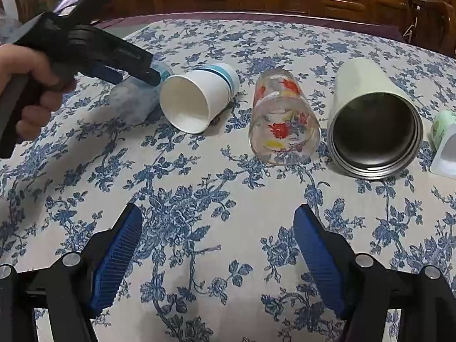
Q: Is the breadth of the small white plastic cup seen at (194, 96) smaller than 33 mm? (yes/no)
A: no
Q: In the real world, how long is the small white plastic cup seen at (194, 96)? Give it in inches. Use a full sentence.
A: Physically, the small white plastic cup seen at (194, 96) is about 3.8 in in length.
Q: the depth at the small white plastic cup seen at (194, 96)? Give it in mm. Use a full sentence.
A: The small white plastic cup seen at (194, 96) sits 268 mm from the camera.
